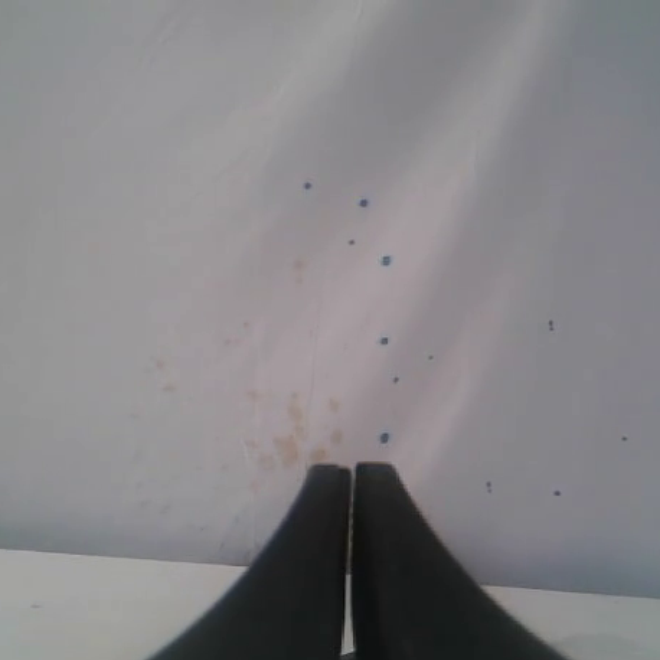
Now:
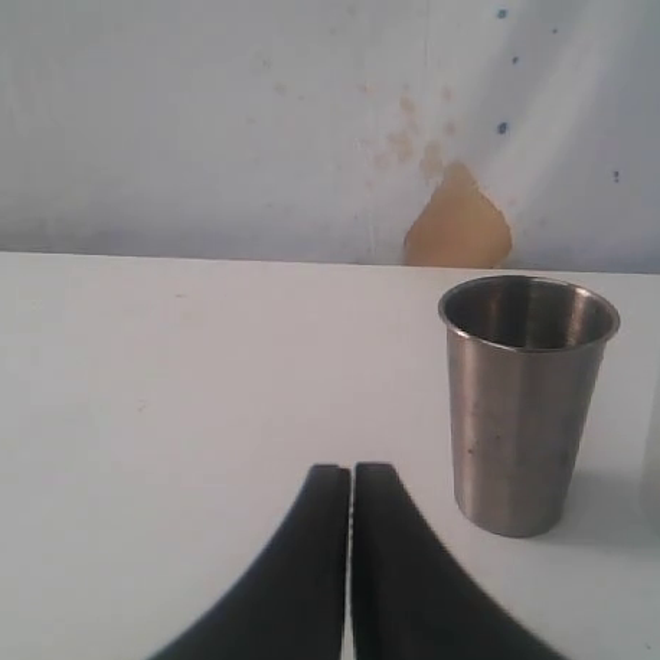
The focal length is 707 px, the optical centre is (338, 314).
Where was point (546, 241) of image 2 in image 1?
hidden
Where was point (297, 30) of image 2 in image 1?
[194, 340]
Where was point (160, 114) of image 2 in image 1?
[45, 406]
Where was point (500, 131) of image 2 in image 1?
[383, 441]
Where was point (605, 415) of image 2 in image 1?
out of view
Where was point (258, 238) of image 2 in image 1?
[133, 534]
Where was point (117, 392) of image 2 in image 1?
out of view
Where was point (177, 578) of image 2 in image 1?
out of view
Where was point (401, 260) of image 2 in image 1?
hidden
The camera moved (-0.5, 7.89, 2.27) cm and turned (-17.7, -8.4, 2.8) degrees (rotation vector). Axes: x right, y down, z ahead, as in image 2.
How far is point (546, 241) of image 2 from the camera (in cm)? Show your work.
In image 1: hidden, so can't triangulate
Estimated depth: about 74.4 cm
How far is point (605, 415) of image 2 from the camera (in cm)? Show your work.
In image 1: out of view, so can't triangulate
Estimated depth: about 49.0 cm
